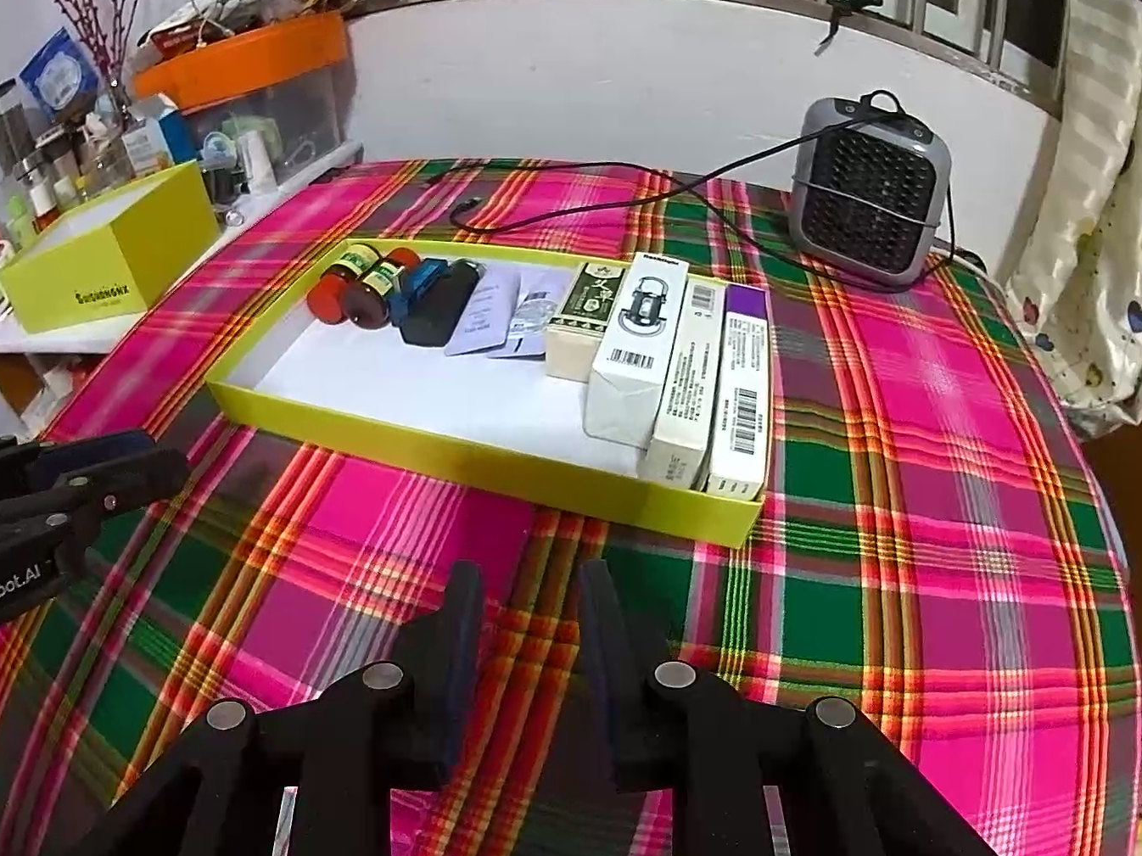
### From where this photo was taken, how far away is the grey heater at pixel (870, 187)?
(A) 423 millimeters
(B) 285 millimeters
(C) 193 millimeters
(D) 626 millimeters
B

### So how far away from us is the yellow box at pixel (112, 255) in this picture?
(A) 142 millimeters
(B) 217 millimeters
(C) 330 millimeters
C

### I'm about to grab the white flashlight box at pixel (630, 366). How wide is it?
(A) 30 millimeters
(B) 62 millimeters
A

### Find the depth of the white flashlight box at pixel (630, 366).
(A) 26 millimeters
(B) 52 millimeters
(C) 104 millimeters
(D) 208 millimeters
D

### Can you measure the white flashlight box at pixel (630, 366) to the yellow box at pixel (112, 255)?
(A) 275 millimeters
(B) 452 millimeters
B

